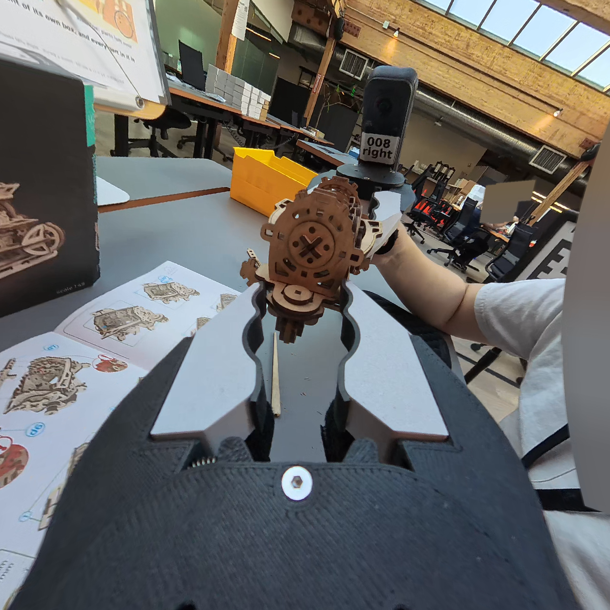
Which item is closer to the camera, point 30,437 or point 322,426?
point 30,437

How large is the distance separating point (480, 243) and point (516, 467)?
465.7cm

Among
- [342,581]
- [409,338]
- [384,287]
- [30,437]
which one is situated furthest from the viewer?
[384,287]

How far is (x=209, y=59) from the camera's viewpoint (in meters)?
4.841

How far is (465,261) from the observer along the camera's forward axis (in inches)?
163.81

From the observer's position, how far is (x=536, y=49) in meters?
4.816

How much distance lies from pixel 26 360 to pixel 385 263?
1.294 feet

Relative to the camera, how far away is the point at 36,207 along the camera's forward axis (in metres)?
0.178

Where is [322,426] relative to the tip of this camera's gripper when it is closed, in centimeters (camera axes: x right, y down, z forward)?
(1.7, 12.7, 8.6)

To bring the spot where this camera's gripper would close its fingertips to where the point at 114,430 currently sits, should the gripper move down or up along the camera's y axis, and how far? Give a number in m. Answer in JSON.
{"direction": "down", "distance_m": 0.045}

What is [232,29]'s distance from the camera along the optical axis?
3430 mm

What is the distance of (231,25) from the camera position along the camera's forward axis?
342.1 centimetres

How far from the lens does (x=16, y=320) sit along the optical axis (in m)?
0.202

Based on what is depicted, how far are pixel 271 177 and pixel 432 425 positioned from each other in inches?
22.41

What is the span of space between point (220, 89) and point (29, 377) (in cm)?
347.2

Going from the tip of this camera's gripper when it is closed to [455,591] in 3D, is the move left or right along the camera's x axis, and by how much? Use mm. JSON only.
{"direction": "right", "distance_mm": 23}

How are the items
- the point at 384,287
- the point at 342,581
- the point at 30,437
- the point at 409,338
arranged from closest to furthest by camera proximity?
1. the point at 342,581
2. the point at 409,338
3. the point at 30,437
4. the point at 384,287

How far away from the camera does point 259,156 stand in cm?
64.4

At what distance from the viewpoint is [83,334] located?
21.1 cm

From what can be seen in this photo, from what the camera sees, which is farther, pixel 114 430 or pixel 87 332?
pixel 87 332

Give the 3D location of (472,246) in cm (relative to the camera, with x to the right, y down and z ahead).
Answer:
(256.1, -89.6, 391.1)

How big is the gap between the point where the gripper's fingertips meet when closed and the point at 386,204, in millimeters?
127

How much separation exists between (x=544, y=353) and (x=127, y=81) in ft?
2.038

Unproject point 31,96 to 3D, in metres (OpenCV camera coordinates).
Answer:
(-0.157, -0.120, 0.147)

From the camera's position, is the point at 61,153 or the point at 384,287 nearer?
the point at 61,153

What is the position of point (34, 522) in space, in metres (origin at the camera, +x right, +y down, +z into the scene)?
(-0.132, 0.106, 0.125)

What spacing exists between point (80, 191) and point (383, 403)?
10.22 inches
